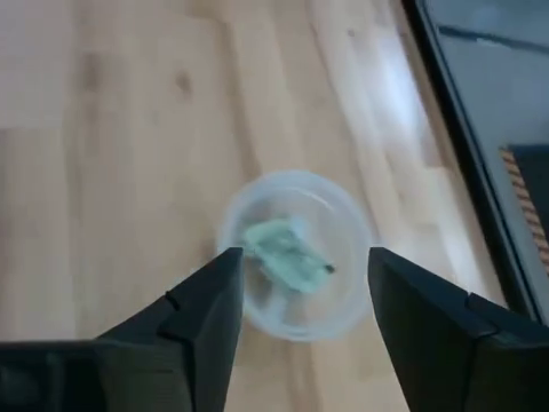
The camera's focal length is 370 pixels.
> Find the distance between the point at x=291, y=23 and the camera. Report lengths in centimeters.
Somewhere near 36.3 centimeters.
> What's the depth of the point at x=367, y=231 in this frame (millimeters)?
That's 253 millimeters.
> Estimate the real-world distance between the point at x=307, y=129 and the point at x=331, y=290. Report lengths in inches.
Just about 5.5 inches.
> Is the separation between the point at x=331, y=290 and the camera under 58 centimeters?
Yes
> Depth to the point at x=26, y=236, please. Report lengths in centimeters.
It's 22.3 centimeters away.
